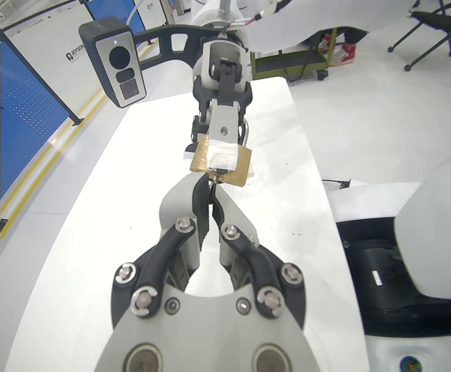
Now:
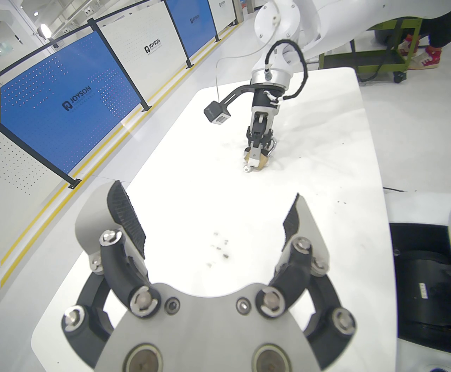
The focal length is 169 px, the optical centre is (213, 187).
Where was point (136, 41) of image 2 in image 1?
[57, 47]
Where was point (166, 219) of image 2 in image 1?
[108, 287]
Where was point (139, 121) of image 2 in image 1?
[70, 138]
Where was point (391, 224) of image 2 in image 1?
[337, 223]
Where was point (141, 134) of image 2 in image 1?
[75, 152]
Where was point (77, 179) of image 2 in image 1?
[2, 220]
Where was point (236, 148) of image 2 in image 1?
[180, 179]
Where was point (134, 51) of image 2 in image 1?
[54, 59]
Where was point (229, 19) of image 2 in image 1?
[160, 21]
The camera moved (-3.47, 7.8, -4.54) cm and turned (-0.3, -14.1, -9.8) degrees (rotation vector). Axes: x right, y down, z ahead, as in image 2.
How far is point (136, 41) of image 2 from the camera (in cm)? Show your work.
In image 1: (57, 47)
Lens distortion: too large to triangulate
Depth by eye ≈ 214.3 cm
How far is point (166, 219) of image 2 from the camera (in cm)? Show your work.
In image 1: (108, 287)
Lens distortion: too large to triangulate
Depth by eye ≈ 37.8 cm
